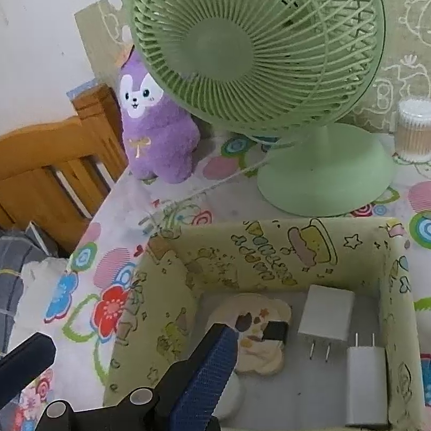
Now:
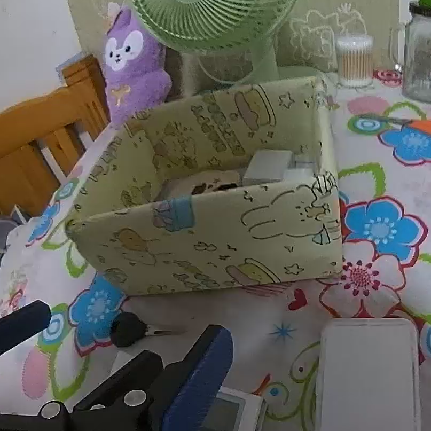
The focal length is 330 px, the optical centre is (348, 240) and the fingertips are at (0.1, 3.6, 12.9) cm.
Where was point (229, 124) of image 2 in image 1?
[279, 257]
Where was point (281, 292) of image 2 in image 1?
out of view
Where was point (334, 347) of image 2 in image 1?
out of view
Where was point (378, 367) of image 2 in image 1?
out of view
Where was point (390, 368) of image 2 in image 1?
out of view
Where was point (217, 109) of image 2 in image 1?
[265, 242]
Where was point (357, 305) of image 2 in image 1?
out of view
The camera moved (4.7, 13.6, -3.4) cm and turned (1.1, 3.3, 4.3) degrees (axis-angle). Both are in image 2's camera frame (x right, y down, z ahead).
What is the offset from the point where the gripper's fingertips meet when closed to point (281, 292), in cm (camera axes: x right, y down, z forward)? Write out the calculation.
In image 1: out of view, so can't triangulate
Depth ≈ 24.9 cm
Right of the camera = (x - centre x) · depth / focal length = (281 - 348) · 24.9 / 330 = -5.1 cm
Down from the camera = (y - centre y) · depth / focal length = (292 - 240) · 24.9 / 330 = 3.9 cm
Offset = (right, down, depth) - fingertips = (-5.1, 3.9, 24.9) - (0.1, 3.6, 12.9) = (-5.2, 0.3, 12.0) cm
Between the fingers? no
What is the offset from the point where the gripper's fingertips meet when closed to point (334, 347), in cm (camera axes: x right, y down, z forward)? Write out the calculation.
In image 1: out of view, so can't triangulate
Depth ≈ 18.8 cm
Right of the camera ≈ -0.8 cm
Down from the camera ≈ 6.3 cm
Offset = (right, down, depth) - fingertips = (-0.8, 6.3, 18.8) - (0.1, 3.6, 12.9) = (-0.9, 2.7, 5.9) cm
Between the fingers? no
